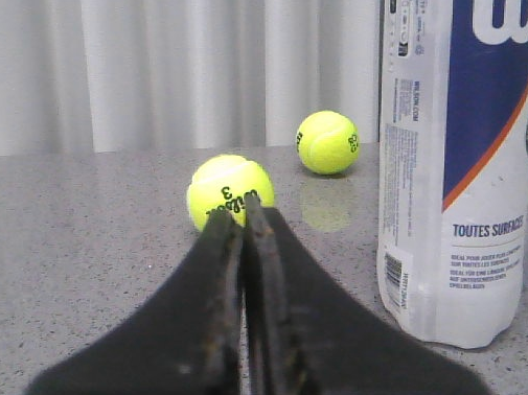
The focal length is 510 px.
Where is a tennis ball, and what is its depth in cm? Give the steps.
Position in the image: (327, 138)
Endpoints: (296, 142), (358, 142)
Apparent size = 358 - 296 = 62 px
Actual size ≈ 6.4 cm
Depth = focal length · actual size / apparent size = 510 · 6.4 / 62 = 52.6 cm
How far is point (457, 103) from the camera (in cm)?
23.6
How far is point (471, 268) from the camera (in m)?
0.254
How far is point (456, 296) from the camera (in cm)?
25.9
